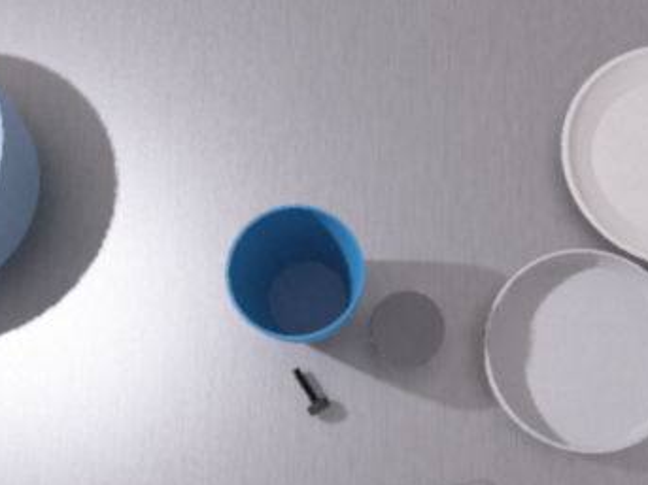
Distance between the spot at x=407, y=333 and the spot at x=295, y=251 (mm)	86 millimeters
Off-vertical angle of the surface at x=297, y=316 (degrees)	90 degrees
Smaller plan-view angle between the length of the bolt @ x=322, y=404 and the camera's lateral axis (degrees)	58 degrees
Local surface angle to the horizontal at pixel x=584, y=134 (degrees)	22 degrees
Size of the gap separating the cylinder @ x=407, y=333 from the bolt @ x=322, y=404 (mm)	41 millimeters
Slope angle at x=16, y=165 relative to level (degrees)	87 degrees
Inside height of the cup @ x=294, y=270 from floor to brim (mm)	82 millimeters
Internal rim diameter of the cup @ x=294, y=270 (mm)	71 millimeters
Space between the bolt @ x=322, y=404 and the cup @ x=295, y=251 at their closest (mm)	16 millimeters
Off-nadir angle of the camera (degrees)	15 degrees
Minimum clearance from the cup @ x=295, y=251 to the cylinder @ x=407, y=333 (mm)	12 millimeters
